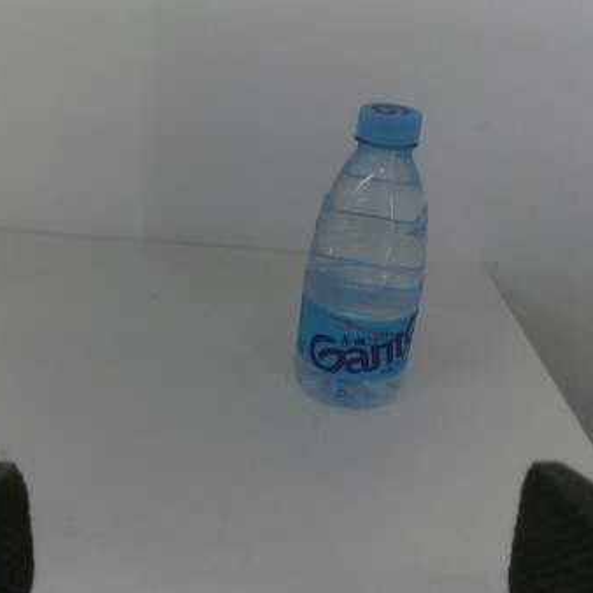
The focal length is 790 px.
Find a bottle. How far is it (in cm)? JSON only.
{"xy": [362, 285], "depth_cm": 41.0}
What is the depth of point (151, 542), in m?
0.342
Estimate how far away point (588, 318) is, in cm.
65.7
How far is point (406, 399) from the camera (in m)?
0.460
